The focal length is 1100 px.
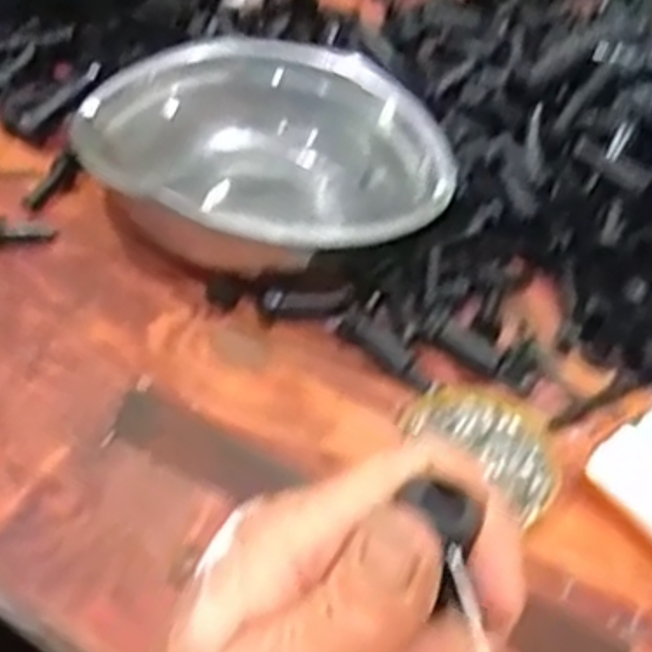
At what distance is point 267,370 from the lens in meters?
0.615

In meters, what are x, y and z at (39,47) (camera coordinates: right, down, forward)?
(-0.198, -0.192, 0.743)

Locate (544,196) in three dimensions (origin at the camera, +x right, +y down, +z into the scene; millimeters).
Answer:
(132, -79, 670)

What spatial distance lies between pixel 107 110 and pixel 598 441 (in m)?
0.343

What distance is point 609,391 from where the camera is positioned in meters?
0.623

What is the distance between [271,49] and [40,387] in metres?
0.245

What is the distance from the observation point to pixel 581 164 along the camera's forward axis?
69.0 centimetres

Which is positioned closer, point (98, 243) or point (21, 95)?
point (98, 243)

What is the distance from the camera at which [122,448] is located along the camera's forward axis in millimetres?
571

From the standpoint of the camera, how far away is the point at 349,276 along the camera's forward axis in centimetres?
64.6

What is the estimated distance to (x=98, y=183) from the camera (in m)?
0.688

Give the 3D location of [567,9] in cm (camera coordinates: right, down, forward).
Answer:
(18.6, -24.5, 84.9)

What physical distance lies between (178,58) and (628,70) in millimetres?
299

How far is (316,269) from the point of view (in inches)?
25.34

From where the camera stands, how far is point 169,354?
61.6 cm

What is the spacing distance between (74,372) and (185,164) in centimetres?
17.0

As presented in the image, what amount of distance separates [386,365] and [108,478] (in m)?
0.162

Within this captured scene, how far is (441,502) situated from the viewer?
0.251m

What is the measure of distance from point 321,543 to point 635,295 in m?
0.421
